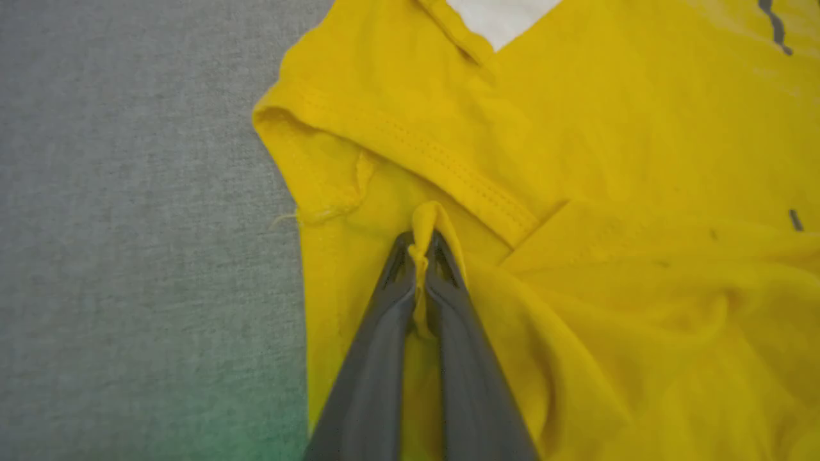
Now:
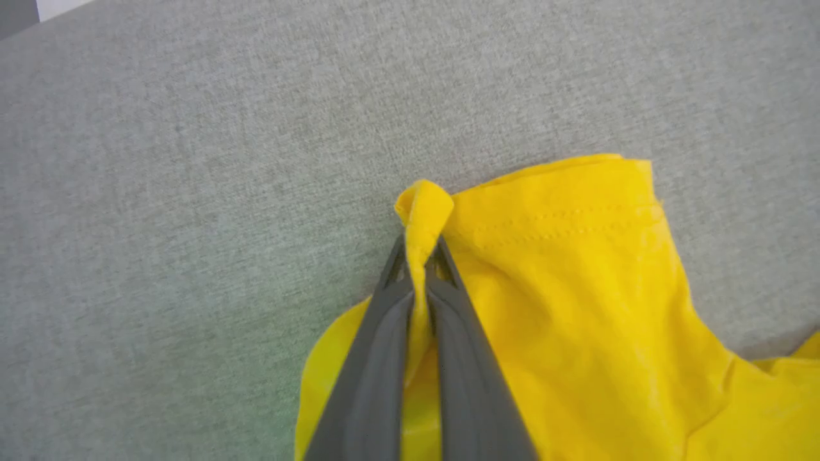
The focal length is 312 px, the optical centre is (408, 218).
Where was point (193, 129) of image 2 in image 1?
out of view
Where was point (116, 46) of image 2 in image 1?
out of view
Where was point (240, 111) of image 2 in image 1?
out of view
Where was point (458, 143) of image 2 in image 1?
out of view
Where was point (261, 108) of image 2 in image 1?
out of view
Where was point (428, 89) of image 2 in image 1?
out of view
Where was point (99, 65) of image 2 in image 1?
out of view
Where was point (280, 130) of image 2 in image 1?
out of view
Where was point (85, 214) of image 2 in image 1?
out of view
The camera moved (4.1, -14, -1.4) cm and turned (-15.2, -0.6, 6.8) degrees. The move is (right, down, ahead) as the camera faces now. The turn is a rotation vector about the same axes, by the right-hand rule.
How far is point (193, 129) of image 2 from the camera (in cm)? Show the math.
Match in image 1: out of view, so can't triangulate
Depth ≈ 9.3 cm
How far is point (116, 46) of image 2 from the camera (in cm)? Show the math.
Match in image 1: out of view, so can't triangulate
Depth ≈ 9.6 cm
